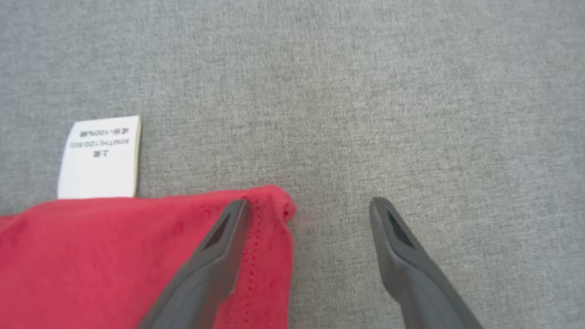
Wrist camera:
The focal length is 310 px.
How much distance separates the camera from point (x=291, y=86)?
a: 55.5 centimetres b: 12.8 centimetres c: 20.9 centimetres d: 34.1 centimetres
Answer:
b
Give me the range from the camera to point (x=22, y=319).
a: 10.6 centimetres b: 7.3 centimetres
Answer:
a
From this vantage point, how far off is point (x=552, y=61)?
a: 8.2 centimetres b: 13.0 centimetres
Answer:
b
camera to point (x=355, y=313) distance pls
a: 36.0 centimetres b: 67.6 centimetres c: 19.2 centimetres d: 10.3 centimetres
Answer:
d
